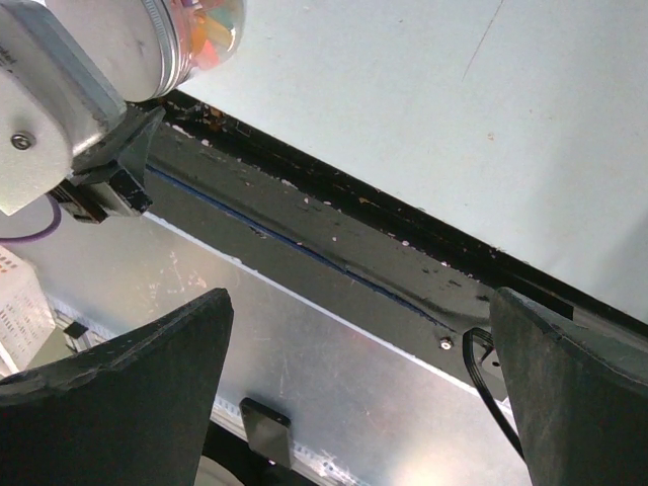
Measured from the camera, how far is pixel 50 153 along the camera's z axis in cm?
13.5

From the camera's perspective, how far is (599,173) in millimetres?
226

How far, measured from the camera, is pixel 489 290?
1.013 ft

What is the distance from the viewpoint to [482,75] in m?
0.23

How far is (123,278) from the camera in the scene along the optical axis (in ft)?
1.92

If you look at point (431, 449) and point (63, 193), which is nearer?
point (63, 193)

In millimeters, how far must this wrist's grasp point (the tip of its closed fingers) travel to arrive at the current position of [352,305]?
243

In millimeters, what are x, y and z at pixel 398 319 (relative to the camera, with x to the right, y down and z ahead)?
(64, 66, 371)

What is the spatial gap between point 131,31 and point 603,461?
26.2cm

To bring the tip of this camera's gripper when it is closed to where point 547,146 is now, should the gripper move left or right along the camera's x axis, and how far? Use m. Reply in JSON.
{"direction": "right", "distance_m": 0.112}

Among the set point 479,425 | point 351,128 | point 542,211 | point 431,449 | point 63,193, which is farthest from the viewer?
point 431,449

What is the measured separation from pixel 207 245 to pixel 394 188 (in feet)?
0.73

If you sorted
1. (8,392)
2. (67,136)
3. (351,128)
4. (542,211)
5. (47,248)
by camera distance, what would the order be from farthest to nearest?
(47,248), (351,128), (542,211), (67,136), (8,392)

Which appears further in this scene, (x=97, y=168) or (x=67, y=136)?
(x=97, y=168)

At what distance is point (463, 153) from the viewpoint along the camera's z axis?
258mm

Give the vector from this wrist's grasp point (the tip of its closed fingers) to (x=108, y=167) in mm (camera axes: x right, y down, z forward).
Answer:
(-108, -52, 55)

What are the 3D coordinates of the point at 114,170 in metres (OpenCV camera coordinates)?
(-0.091, -0.032, 0.198)

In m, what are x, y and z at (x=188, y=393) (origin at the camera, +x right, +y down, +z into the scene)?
(-0.035, 0.039, 0.117)

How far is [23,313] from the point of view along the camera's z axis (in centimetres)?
72.3

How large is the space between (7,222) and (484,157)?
67.4 centimetres

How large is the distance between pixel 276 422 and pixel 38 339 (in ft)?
1.56

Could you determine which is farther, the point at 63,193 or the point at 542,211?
the point at 542,211

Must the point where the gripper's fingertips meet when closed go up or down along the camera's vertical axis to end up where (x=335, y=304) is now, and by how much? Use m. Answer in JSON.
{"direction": "down", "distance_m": 0.038}

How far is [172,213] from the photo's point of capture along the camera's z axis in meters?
0.44

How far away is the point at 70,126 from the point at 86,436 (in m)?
0.10

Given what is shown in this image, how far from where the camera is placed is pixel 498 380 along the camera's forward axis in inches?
14.02
